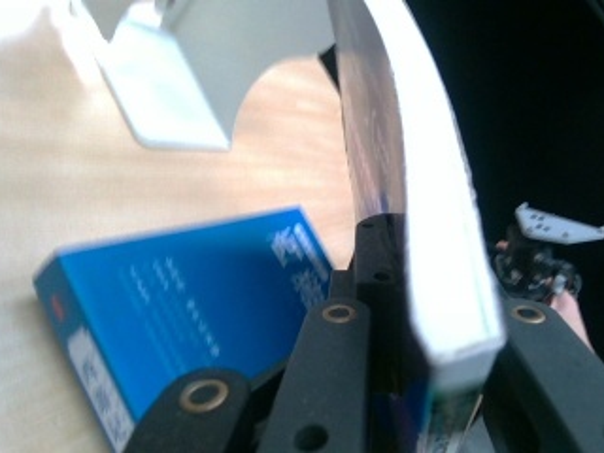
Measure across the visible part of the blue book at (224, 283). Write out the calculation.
Actual size ≈ 16.9 cm
Endpoints: (71, 360), (316, 237)
Size in the image = sqrt((316 - 71)^2 + (360 - 237)^2) = 274 px
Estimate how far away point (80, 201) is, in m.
0.237
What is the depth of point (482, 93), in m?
1.196
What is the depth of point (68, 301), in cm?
17.4
